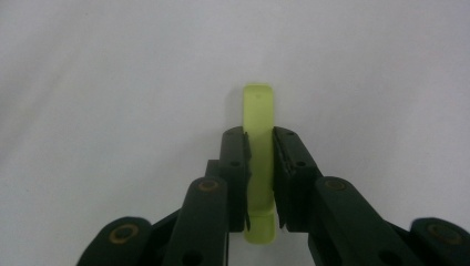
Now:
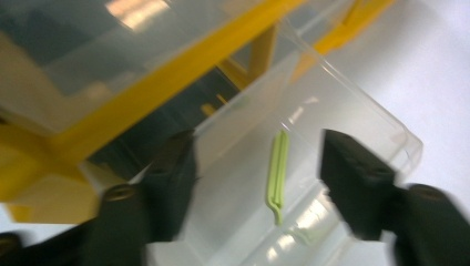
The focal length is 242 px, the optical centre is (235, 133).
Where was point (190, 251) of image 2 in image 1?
out of view
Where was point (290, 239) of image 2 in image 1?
out of view
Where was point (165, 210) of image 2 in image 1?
on the gripper
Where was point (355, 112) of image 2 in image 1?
out of view
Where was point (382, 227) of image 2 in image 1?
on the gripper
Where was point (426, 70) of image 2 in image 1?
out of view
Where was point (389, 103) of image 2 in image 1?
out of view
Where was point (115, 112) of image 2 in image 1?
out of view
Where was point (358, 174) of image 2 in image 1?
on the gripper
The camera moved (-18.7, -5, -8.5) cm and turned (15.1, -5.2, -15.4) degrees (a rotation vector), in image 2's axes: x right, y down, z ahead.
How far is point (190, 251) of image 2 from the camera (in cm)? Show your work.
In image 1: out of view, so can't triangulate
Estimated depth ≈ 18.0 cm
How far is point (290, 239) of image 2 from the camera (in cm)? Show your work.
In image 1: out of view, so can't triangulate
Estimated depth ≈ 18.5 cm
